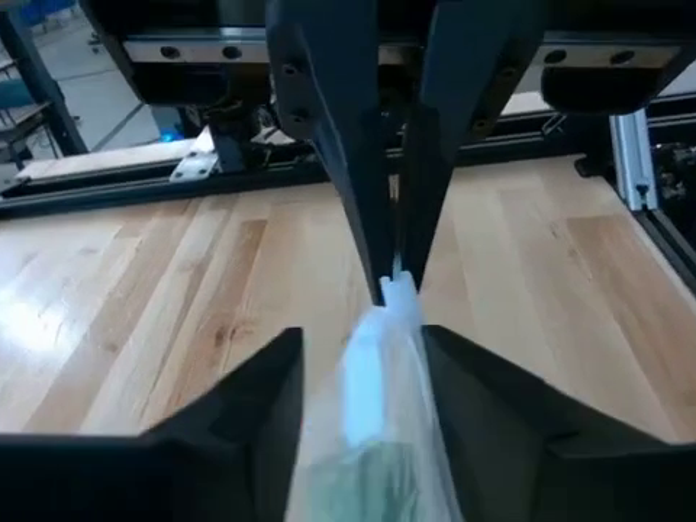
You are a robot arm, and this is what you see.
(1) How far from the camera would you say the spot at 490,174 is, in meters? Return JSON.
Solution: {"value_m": 0.493}
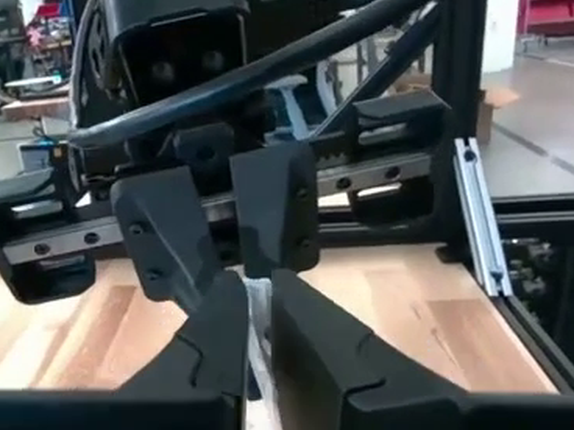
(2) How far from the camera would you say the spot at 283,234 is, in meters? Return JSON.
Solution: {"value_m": 0.178}
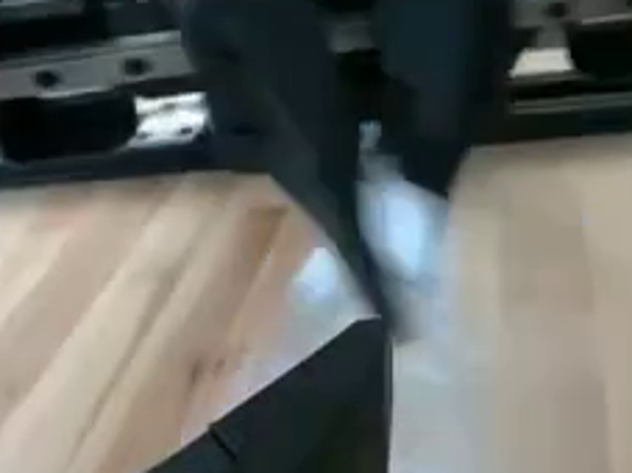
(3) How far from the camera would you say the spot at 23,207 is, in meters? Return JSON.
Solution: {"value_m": 0.664}
